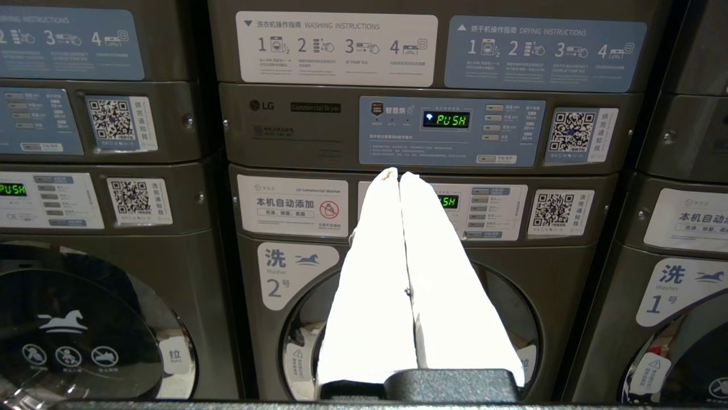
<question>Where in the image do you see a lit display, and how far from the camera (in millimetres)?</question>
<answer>(x=446, y=119), 574mm</answer>
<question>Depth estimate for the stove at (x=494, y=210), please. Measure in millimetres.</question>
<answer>Not visible</answer>
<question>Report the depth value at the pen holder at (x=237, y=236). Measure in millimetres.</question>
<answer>Not in view</answer>
